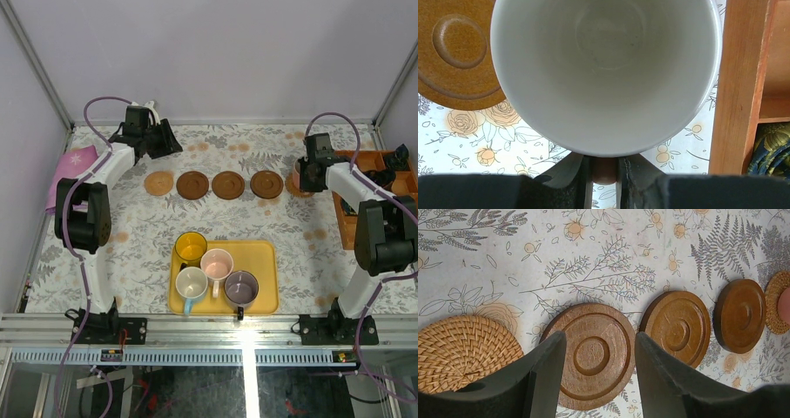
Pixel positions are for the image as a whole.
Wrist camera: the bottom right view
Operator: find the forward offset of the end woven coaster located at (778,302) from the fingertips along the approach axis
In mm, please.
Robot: 193 millimetres
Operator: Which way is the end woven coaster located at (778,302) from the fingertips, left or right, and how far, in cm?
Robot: 28.5 centimetres right
